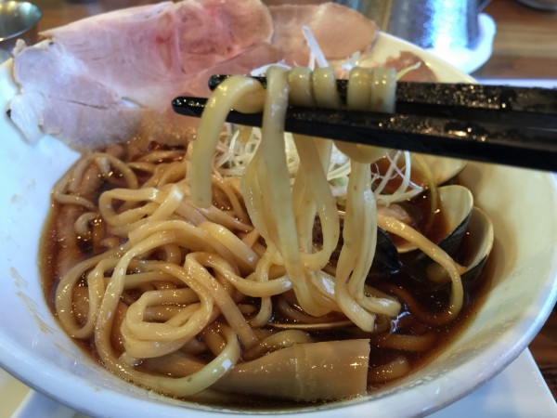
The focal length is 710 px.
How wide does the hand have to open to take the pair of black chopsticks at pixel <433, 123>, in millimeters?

approximately 17 millimeters

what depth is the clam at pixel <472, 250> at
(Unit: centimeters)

approximately 25.0 centimeters

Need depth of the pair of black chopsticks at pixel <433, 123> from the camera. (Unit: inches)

approximately 6.7 inches

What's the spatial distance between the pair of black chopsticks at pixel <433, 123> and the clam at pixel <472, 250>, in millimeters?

approximately 92 millimeters

